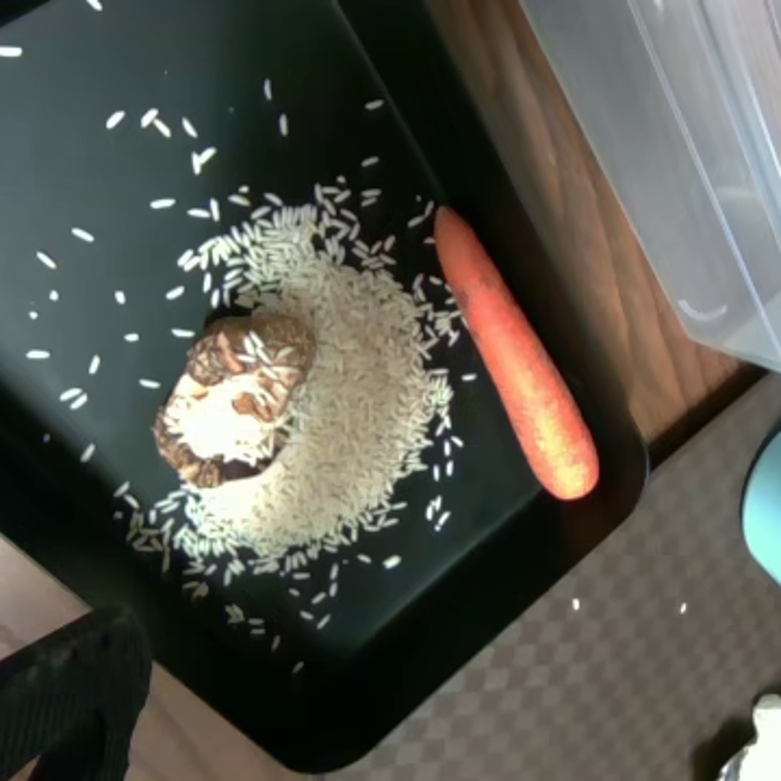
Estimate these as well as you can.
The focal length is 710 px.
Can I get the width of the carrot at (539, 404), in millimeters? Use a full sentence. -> Measured across, the carrot at (539, 404) comes to 22 mm.
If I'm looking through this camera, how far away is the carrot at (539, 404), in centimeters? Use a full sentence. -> Seen from the camera, the carrot at (539, 404) lies at a depth of 28.7 cm.
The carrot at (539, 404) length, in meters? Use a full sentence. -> At its longest, the carrot at (539, 404) measures roughly 0.133 m.
